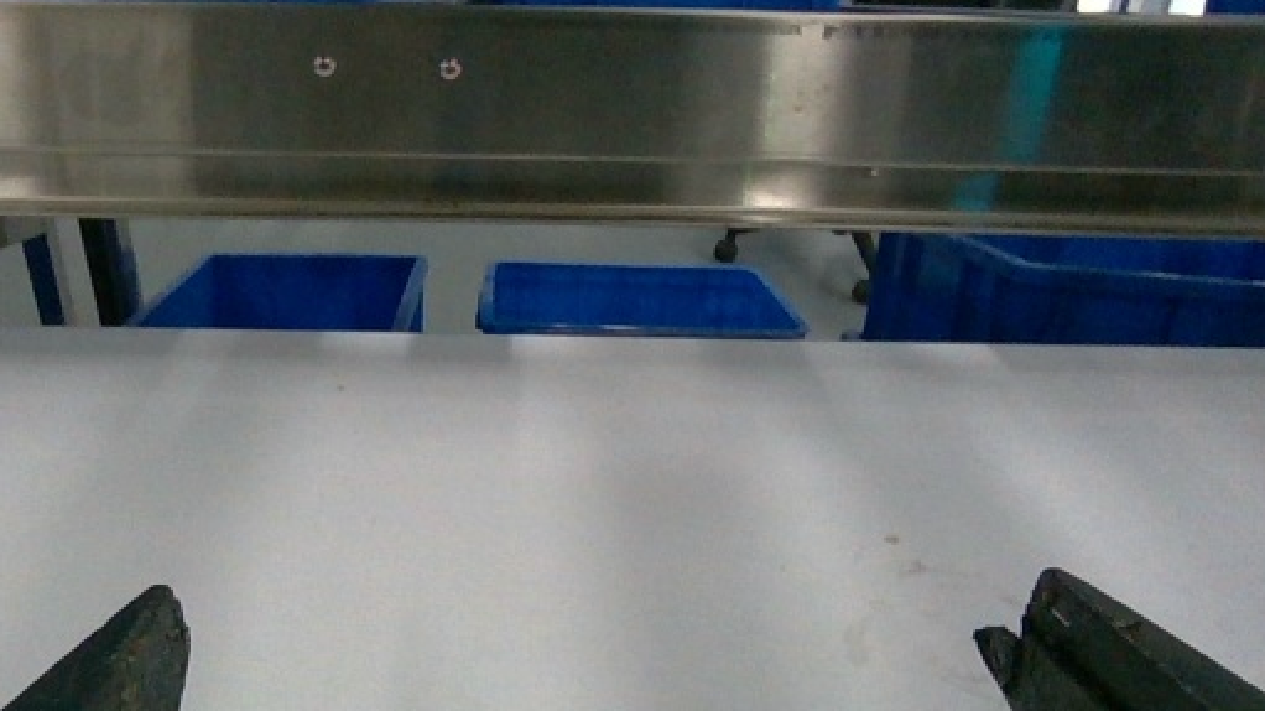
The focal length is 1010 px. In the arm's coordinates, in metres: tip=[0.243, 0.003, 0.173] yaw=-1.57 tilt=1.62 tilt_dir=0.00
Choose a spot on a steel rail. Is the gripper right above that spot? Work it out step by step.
Steel rail: pixel (496, 115)
Where the gripper would land: below the image
Offset right in the image ≈ -0.017 m
Offset up in the image ≈ 0.393 m
Image right, in the arm's axes = (cos(yaw), sin(yaw)) = (cos(-1.57), sin(-1.57)) = (0.001, -1.000)
Image up, in the arm's axes = (-sin(yaw), cos(yaw)) = (1.000, 0.001)
Move = offset right × image right + offset up × image up = -0.017 × (0.001, -1.000) + 0.393 × (1.000, 0.001) = (0.393, 0.017) m
New position = tip + move = (0.243, 0.003) + (0.393, 0.017) = (0.636, 0.020) m
Length of the move = √(0.393² + 0.017²) = 0.393 m
Lined up (within 0.02 m)? 0.393 ≥ 0.02, so no
